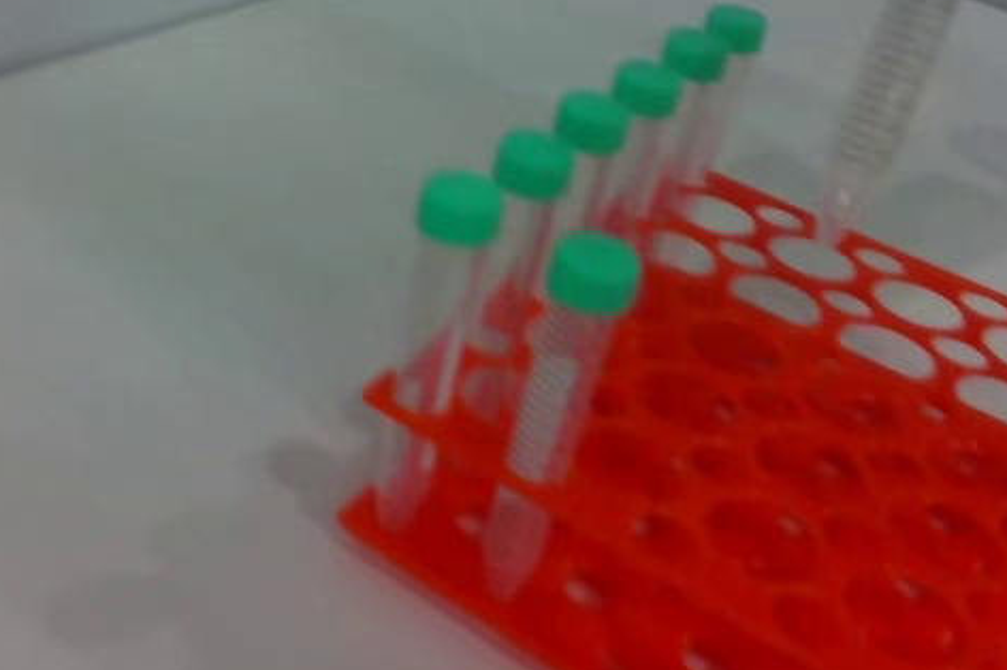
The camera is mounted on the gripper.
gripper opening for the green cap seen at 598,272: 2 cm
